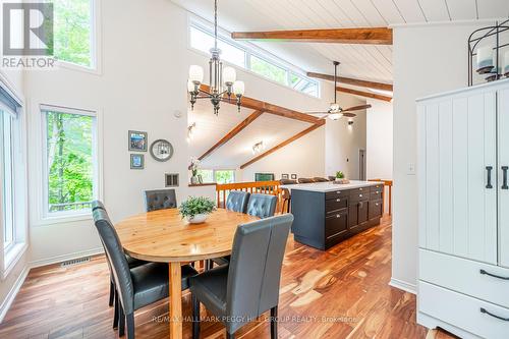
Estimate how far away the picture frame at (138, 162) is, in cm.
370.5
